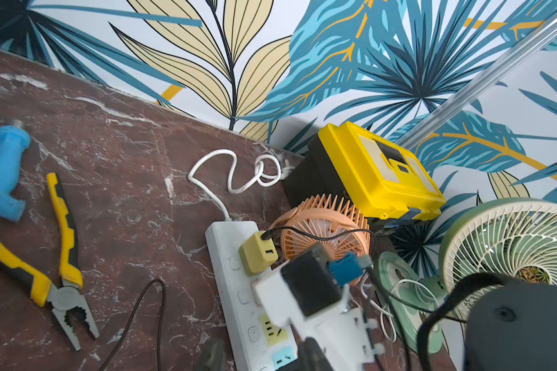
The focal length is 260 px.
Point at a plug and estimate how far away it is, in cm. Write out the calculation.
Location: (257, 250)
Edges: (243, 263), (272, 241)
Size in pixels = sqrt((272 - 243)^2 + (263 - 241)^2) = 36 px
Actual size: about 4.9 cm
Depth = focal length * actual size / size in pixels = 260 * 4.9 / 36 = 35.4 cm
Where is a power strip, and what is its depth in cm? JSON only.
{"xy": [265, 348], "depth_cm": 31.4}
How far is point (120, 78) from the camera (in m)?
0.440
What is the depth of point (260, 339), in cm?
31.7
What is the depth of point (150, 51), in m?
0.422
